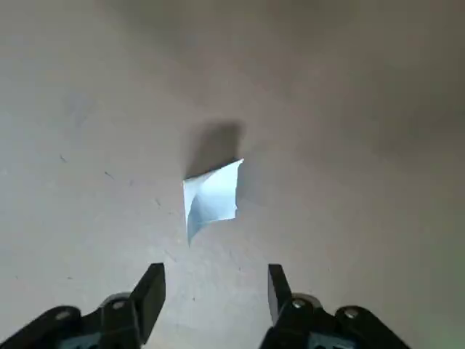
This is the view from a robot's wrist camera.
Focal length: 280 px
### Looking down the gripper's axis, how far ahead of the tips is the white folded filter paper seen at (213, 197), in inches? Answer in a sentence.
In the gripper's forward direction, the gap from the tips to the white folded filter paper seen at (213, 197) measures 3.3 inches.

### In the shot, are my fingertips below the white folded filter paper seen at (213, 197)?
Yes.

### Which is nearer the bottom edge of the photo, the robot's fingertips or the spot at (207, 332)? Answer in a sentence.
The spot at (207, 332) is nearer the bottom of the photo than the robot's fingertips.

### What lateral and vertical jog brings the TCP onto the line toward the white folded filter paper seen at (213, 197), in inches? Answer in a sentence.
Aiming the tool tip at the white folded filter paper seen at (213, 197) without moving forward requires 0.3 inches left and 1.1 inches up.

